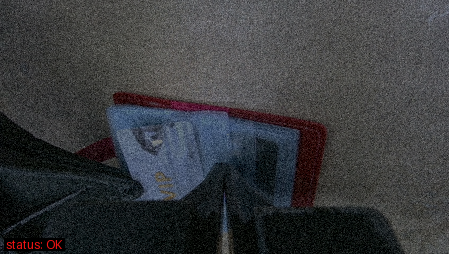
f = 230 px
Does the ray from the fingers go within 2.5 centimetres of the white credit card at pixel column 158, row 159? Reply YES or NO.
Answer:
NO.
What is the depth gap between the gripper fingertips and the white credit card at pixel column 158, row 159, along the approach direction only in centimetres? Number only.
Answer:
1.4
